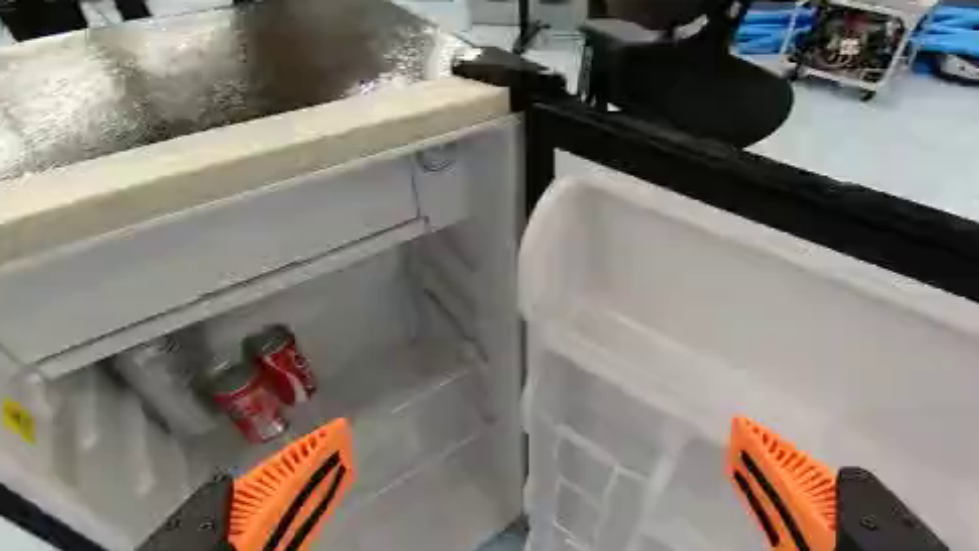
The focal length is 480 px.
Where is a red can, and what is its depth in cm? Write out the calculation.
Pixel: (271, 350)
Edge pixels: (262, 332), (300, 401)
Size in pixels = sqrt((300 - 262)^2 + (401 - 332)^2) = 79 px
Actual size ≈ 10.2 cm
Distance = focal length * actual size / size in pixels = 480 * 10.2 / 79 = 62.0 cm
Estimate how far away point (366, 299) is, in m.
0.827
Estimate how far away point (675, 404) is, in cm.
38.2
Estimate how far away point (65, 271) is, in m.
0.330
